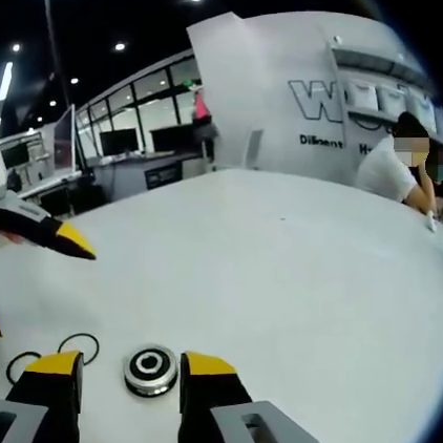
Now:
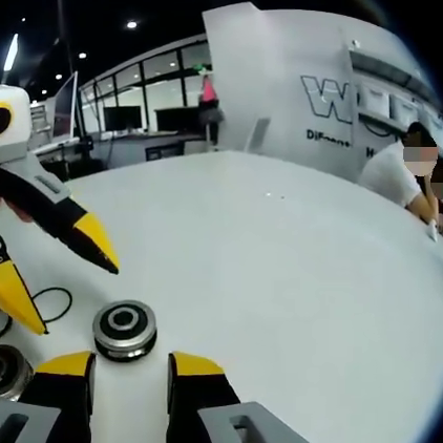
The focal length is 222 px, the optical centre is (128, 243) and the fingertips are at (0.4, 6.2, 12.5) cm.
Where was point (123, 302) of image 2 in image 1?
[147, 347]
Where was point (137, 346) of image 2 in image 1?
[163, 384]
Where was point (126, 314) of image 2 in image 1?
[151, 359]
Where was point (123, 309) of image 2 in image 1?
[148, 354]
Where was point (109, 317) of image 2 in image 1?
[137, 361]
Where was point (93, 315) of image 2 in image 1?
[120, 357]
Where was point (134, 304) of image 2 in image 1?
[157, 349]
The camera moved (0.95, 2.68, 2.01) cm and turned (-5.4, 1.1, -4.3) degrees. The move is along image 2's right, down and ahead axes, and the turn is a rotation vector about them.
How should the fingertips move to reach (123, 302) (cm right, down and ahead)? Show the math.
In image 1: (147, 347)
Lens distortion: too large to triangulate
Depth ≈ 15.4 cm
Right of the camera = (x - centre x) · depth / focal length = (123 - 128) · 15.4 / 222 = -0.3 cm
Down from the camera = (y - centre y) · depth / focal length = (302 - 243) · 15.4 / 222 = 4.1 cm
Offset = (right, down, depth) - fingertips = (-0.3, 4.1, 15.4) - (0.4, 6.2, 12.5) = (-0.7, -2.1, 2.9) cm
Between the fingers? no
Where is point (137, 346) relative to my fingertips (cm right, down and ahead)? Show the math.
In image 1: (163, 384)
Lens distortion: too large to triangulate
Depth ≈ 12.6 cm
Right of the camera ≈ 0.6 cm
Down from the camera ≈ 6.3 cm
Offset = (right, down, depth) - fingertips = (0.6, 6.3, 12.6) - (0.4, 6.2, 12.5) = (0.2, 0.1, 0.1) cm
Between the fingers? yes
